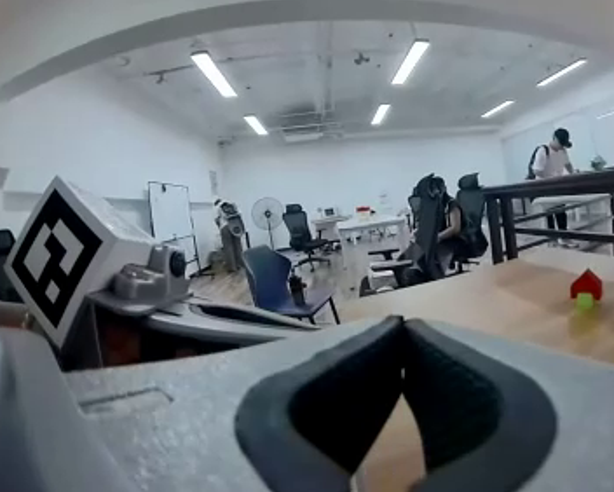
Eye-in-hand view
**Pixel [234, 149] or pixel [255, 58], farther from camera?**
I'd go with pixel [234, 149].

**Pixel [436, 0] or pixel [466, 217], farther from camera?**
I'd go with pixel [466, 217].

**Pixel [422, 266] or pixel [419, 138], farther from camera?**
I'd go with pixel [419, 138].

**Tell me the distance from the camera to pixel [487, 287].**
Looks like 61 centimeters.

**how far away is pixel [436, 0] from pixel [234, 149]**
Best guess: 539 centimeters.

